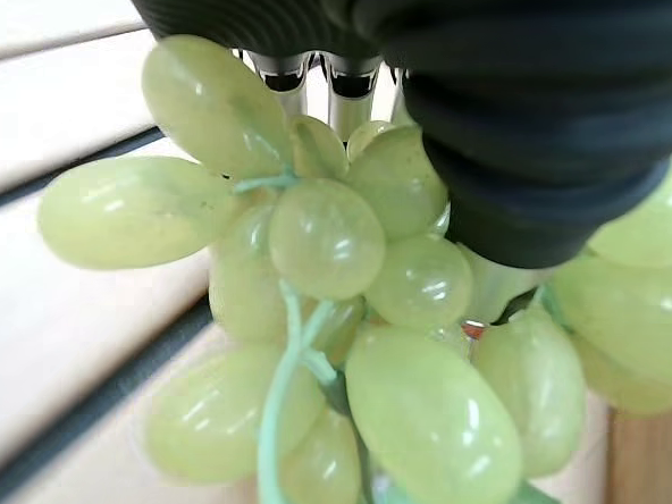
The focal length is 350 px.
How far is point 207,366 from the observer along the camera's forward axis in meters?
0.086

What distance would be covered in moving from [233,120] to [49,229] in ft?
0.149

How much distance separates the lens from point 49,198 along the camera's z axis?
0.253 feet

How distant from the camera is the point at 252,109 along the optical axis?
0.274ft

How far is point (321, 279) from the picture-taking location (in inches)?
2.94

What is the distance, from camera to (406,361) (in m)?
0.077

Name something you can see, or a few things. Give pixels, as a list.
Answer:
- grapes (324, 234)

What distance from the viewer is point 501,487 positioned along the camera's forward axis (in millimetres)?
66

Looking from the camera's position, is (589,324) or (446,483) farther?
(589,324)

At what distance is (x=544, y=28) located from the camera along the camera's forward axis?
0.042m

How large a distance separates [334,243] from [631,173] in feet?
0.166

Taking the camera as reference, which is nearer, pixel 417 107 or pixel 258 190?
pixel 417 107

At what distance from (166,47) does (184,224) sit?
3.7 centimetres

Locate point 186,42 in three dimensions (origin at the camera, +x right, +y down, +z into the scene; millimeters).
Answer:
(-31, -44, 78)

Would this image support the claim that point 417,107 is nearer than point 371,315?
Yes

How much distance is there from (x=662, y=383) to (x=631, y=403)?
13mm

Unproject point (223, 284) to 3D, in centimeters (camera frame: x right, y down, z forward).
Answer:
(-2.8, 0.8, 8.9)

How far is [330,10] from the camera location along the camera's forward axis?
0.187 ft
